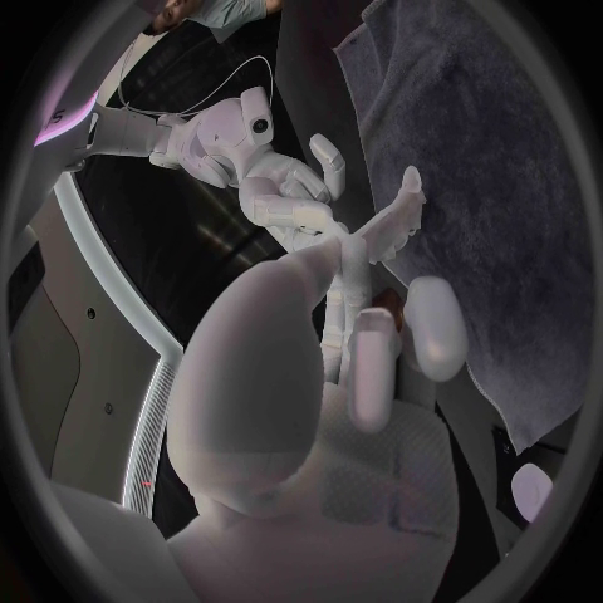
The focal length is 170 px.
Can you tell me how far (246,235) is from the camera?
1.012 metres

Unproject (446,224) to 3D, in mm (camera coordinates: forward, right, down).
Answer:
(121, 137, -60)

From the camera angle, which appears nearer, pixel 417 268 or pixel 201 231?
pixel 417 268

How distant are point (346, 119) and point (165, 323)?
1710 millimetres

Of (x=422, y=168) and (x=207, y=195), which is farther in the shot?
(x=207, y=195)

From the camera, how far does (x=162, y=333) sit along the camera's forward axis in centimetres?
118.4

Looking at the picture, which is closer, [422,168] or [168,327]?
[422,168]

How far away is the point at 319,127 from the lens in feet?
0.963

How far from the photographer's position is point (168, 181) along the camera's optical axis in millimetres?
705

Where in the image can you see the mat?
[490, 189]

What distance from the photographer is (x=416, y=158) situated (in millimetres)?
122

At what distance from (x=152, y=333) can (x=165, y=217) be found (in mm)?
793

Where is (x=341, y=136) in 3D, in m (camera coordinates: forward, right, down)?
(0.239, 0.066, -0.232)

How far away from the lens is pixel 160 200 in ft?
2.463

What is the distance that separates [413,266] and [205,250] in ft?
3.760

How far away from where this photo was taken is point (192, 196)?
79.3 cm

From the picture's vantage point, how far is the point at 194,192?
78.3 centimetres

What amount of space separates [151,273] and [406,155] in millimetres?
1527
